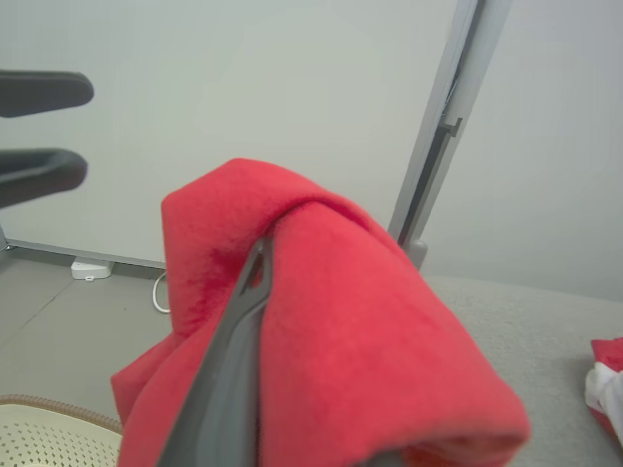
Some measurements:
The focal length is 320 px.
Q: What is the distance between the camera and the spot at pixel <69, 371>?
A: About 56.1 centimeters.
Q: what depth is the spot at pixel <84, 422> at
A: Depth: 37.0 centimeters.
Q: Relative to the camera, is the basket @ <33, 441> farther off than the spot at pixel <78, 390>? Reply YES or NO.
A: NO
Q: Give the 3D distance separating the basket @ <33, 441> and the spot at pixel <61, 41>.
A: 65.5 centimeters or so.
